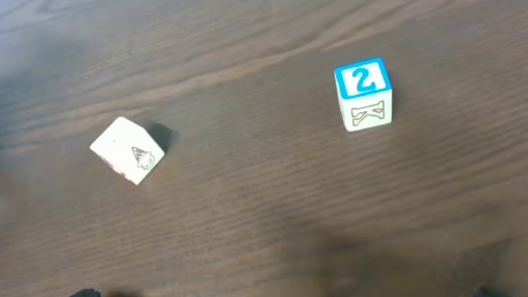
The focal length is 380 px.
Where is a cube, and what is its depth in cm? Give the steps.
Location: (363, 83)
Endpoints: (357, 63), (372, 126)
Apparent size = sqrt((372 - 357)**2 + (126 - 63)**2) = 65 px
Actual size ~ 4.0 cm
Depth = focal length * actual size / apparent size = 380 * 4.0 / 65 = 23.4 cm
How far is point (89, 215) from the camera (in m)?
0.257
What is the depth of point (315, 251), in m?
0.205
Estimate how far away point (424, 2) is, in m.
0.293
